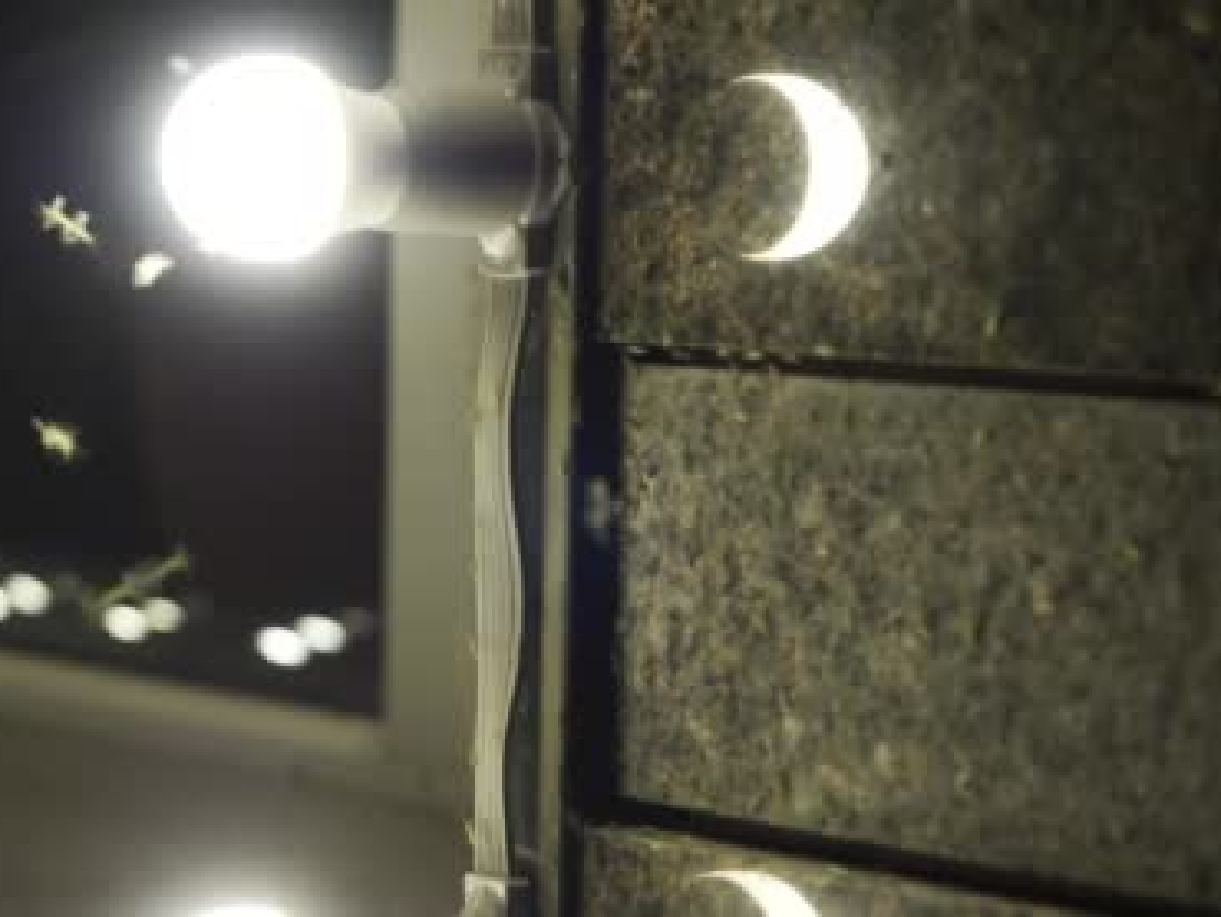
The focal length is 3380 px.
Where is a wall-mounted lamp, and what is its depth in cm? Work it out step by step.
Pixel: (348, 159)
Edges: (160, 156), (565, 169)
Apparent size = √((565 − 160)² + (169 − 156)²) = 405 px
Actual size ≈ 9.3 cm
Distance from the camera = focal length × actual size ÷ apparent size = 3380 × 9.3 ÷ 405 = 77.6 cm
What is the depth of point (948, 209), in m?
0.745
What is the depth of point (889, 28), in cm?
75.0
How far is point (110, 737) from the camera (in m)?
1.102
